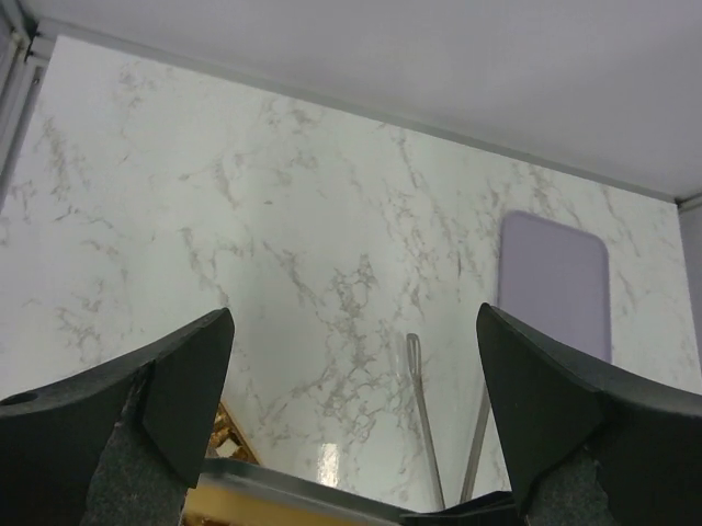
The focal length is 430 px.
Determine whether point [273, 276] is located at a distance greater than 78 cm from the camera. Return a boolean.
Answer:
false
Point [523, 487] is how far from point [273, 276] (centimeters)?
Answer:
Roughly 47.5 cm.
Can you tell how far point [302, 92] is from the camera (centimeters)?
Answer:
Estimated at 63.7 cm.
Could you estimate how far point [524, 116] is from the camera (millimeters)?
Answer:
668 mm from the camera.
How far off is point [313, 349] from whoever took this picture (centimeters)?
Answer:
Estimated at 55.1 cm.
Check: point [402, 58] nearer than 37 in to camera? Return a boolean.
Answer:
true
